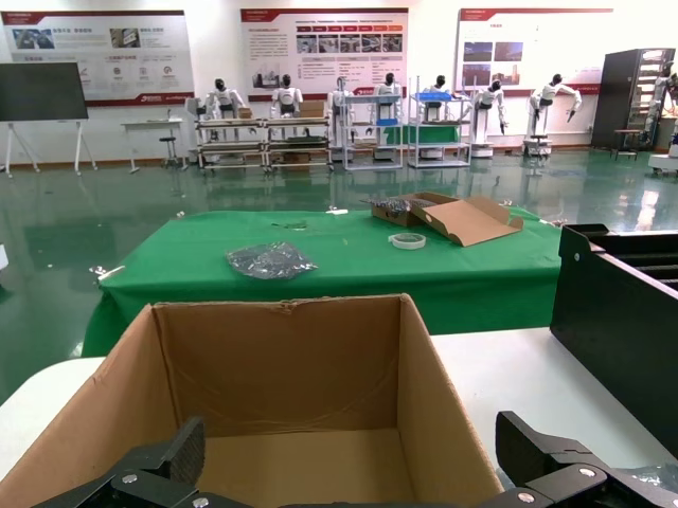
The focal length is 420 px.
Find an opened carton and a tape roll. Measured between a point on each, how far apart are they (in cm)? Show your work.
Opened carton: pixel (456, 217), depth ≈ 115.7 cm
Tape roll: pixel (407, 240), depth ≈ 108.4 cm
Gap across the image ≈ 16.3 cm
Depth gap = 115.7 - 108.4 = 7.3 cm
Straight-line distance = sqrt(gap across the image^2 + depth gap^2) = sqrt(16.3^2 + 7.3^2) = 17.9 cm
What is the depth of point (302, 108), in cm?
659.1
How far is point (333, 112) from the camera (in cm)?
663.8
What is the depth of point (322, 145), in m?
6.37
